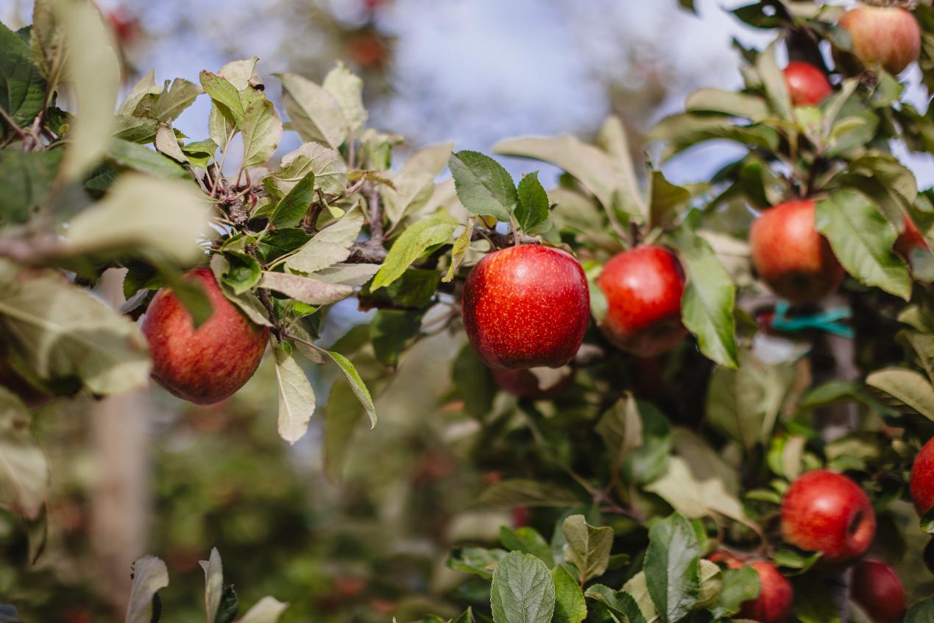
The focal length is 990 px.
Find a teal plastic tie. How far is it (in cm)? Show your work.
Pixel: (813, 320)
Endpoints: (773, 319), (851, 327)
Span in pixels = √((851 - 773)² + (327 - 319)²) = 78 px
True span ≈ 6.9 cm
Distance from the camera = focal length · true span / span in pixels = 990 · 6.9 / 78 = 87.6 cm
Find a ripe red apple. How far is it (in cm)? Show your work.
Pixel: (203, 345)
Endpoints: (152, 301), (245, 383)
Span in pixels = √((245 - 152)² + (383 - 301)²) = 124 px
True span ≈ 6.9 cm
Distance from the camera = focal length · true span / span in pixels = 990 · 6.9 / 124 = 55.1 cm
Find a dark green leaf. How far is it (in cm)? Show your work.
Pixel: (708, 299)
Endpoints: (687, 230), (726, 366)
Span in pixels = √((726 - 687)² + (366 - 230)²) = 141 px
True span ≈ 9.8 cm
Distance from the camera = focal length · true span / span in pixels = 990 · 9.8 / 141 = 68.8 cm
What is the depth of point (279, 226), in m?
0.566
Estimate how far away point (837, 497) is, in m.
0.676
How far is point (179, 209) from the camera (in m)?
0.388
